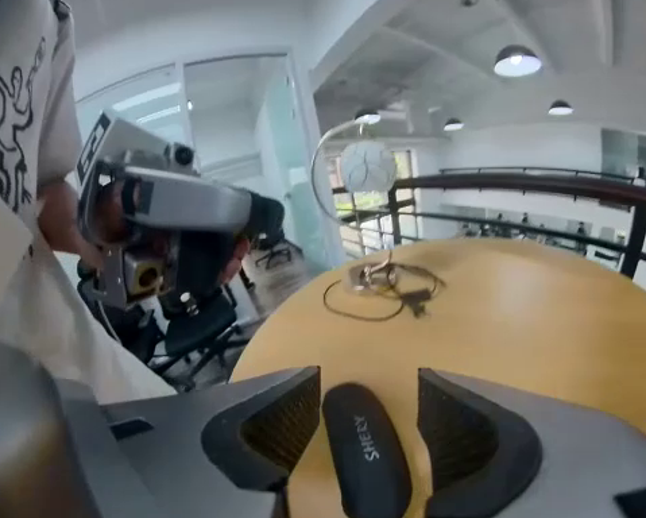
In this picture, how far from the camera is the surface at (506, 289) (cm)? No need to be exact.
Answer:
35 cm
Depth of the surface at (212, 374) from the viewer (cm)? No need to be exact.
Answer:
137 cm
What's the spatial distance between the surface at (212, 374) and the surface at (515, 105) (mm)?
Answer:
6884 mm
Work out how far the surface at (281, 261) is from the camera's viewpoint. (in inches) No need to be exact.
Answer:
131 in
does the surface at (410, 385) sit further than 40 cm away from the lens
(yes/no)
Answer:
No
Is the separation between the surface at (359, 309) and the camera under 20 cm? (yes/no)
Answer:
No
